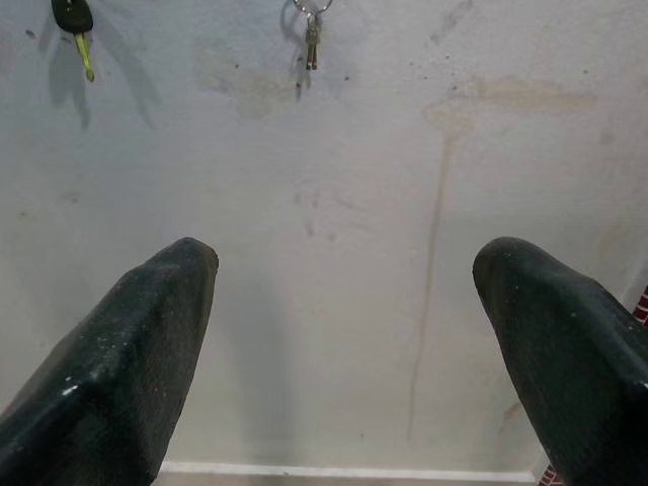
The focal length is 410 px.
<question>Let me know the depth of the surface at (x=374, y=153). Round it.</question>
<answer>50 cm</answer>
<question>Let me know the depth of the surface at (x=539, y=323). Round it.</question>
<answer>8 cm</answer>
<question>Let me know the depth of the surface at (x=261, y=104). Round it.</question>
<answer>47 cm</answer>
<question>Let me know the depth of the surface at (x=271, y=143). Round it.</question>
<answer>49 cm</answer>
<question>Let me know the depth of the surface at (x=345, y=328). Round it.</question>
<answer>63 cm</answer>
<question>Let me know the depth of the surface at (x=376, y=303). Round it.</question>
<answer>61 cm</answer>
